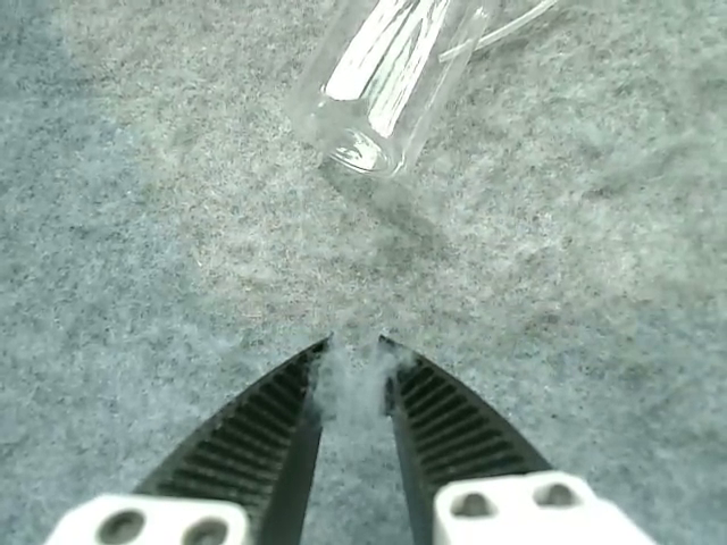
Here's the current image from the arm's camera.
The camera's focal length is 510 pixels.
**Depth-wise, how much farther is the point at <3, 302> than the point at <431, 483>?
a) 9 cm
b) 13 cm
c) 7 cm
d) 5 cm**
a) 9 cm

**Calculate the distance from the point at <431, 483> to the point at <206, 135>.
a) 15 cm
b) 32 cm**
a) 15 cm

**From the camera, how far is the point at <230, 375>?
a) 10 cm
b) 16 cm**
b) 16 cm

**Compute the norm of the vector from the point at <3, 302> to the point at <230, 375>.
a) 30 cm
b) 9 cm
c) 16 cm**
b) 9 cm

